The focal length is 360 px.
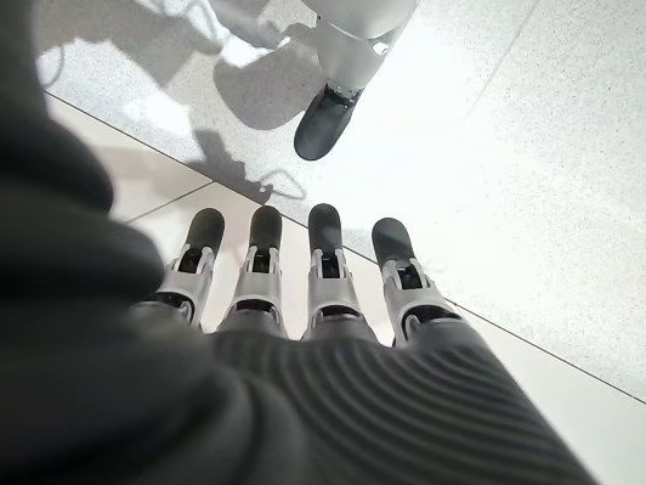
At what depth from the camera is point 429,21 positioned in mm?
532

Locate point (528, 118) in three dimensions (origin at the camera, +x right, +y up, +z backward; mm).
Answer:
(296, 183, -573)

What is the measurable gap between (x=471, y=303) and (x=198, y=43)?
629 millimetres

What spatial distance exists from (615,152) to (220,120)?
59.5cm

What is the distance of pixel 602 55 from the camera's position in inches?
21.51

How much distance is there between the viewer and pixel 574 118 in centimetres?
57.2

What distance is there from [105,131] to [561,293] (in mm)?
759

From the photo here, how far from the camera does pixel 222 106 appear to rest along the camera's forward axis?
0.573 m

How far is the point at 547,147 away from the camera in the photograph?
0.586 m

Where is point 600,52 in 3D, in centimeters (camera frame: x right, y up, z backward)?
(38.0, 26.3, -54.5)

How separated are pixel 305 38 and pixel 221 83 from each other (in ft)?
0.491

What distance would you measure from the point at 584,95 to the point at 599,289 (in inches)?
12.25

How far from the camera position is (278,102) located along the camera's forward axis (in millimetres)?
573

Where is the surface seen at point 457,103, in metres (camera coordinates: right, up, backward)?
(0.197, 0.208, -0.567)

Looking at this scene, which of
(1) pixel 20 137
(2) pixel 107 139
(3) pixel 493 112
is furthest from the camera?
(3) pixel 493 112

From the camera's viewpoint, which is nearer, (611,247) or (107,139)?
(107,139)

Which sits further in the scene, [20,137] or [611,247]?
[611,247]

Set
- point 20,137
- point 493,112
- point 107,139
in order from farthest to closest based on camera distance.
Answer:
1. point 493,112
2. point 107,139
3. point 20,137

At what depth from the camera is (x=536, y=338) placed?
2.249ft

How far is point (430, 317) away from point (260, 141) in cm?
54.7

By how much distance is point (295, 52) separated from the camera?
21.94 inches

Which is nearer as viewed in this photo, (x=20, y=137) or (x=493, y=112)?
(x=20, y=137)

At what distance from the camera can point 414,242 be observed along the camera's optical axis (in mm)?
640
